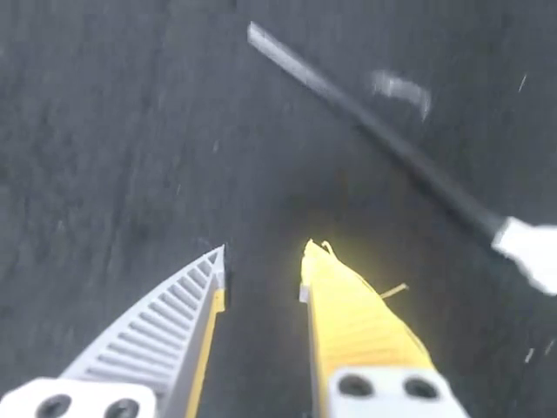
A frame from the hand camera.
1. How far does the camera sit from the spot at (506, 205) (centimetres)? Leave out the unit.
15.9
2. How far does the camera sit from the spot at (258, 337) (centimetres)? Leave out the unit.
15.9
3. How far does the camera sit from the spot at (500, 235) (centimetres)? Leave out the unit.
16.0
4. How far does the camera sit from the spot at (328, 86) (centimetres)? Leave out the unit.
14.6
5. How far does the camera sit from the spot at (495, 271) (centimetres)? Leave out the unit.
16.3
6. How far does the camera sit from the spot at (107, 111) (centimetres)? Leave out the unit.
14.2
